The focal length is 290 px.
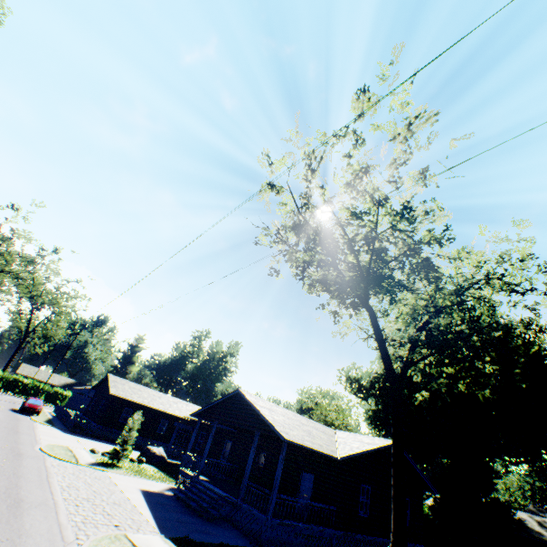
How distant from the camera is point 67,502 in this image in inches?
444

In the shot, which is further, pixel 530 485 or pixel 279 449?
pixel 530 485

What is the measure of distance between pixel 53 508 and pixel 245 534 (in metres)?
8.74

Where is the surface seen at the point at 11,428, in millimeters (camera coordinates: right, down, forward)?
(-19904, 11736, 22175)

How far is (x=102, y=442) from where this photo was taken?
29.7 metres

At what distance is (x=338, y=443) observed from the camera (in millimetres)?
19885

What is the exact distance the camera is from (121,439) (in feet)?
72.5

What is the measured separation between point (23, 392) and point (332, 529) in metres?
63.0

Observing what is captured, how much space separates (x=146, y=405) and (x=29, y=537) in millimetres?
30828

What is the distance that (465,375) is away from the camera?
482 inches

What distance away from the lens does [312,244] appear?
16609mm

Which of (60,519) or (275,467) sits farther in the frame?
(275,467)

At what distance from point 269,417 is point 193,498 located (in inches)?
240

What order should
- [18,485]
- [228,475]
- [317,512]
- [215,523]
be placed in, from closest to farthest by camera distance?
[18,485] < [215,523] < [317,512] < [228,475]

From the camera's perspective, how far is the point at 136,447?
32.2m

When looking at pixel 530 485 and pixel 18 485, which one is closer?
pixel 18 485

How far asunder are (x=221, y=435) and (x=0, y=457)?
17057 millimetres

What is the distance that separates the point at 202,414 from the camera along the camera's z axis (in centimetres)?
2258

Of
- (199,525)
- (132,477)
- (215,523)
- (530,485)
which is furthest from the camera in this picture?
(530,485)

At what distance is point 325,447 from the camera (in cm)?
1714

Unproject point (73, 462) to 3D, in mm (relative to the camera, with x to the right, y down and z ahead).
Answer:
(-11994, 11356, 17504)

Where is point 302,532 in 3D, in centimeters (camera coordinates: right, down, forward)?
(151, 1321, 1474)

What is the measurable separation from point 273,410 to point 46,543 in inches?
513
